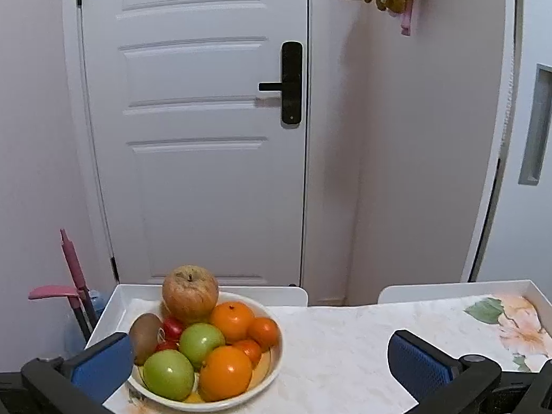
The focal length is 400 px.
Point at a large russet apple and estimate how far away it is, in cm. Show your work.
Position in the image: (190, 292)
Endpoints: (162, 295), (218, 295)
Size in the image = 218 − 162 = 56 px
Physical size ≈ 6.9 cm
Distance from the camera = focal length × physical size / size in the image = 400 × 6.9 / 56 = 49.3 cm
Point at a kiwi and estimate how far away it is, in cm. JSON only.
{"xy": [145, 337], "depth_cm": 43.7}
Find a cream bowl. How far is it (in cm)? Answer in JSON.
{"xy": [266, 380], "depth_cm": 40.0}
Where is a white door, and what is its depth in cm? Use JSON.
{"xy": [208, 133], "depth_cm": 129.2}
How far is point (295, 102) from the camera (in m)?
1.22
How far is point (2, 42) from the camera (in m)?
0.77
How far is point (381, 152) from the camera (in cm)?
107.9
